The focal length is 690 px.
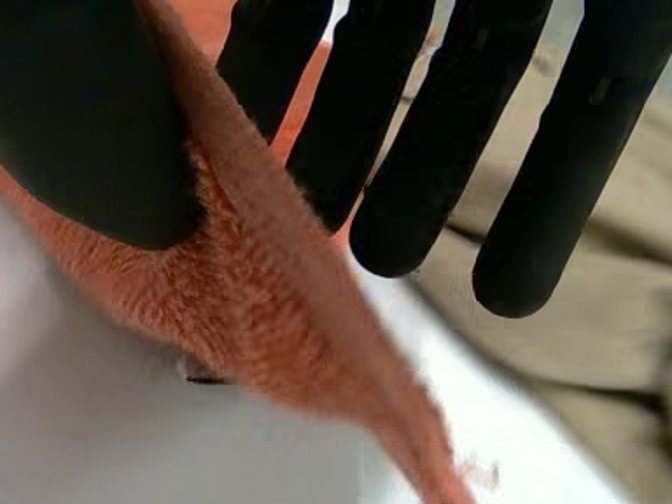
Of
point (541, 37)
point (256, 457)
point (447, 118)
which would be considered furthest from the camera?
point (541, 37)

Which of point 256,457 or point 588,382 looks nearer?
point 256,457

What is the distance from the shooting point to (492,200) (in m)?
0.253

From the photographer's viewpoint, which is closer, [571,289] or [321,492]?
[321,492]

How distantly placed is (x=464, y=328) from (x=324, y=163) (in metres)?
0.128

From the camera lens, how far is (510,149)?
0.270 m

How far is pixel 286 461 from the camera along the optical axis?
17.0 cm

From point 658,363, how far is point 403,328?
8.7 centimetres

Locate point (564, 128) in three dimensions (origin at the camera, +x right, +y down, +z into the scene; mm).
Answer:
(39, -21, 121)

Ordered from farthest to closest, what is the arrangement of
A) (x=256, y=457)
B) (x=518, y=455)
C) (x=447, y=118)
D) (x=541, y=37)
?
(x=541, y=37), (x=518, y=455), (x=256, y=457), (x=447, y=118)

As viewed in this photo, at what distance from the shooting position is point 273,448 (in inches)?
6.74

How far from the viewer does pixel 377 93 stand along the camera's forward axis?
0.440 feet

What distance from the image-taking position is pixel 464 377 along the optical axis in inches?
9.45

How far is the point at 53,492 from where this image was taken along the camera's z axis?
0.433 ft

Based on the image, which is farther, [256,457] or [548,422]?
[548,422]

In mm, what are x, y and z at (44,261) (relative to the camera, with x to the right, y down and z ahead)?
(-77, 3, 179)

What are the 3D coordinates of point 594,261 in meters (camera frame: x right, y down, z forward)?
(0.086, 0.004, 0.235)

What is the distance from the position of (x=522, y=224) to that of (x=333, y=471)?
0.288ft

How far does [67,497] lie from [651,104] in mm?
367

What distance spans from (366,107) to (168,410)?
8.5 centimetres

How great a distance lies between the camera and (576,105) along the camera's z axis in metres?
0.120

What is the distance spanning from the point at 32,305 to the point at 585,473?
0.184 metres

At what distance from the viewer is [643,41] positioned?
0.113 metres
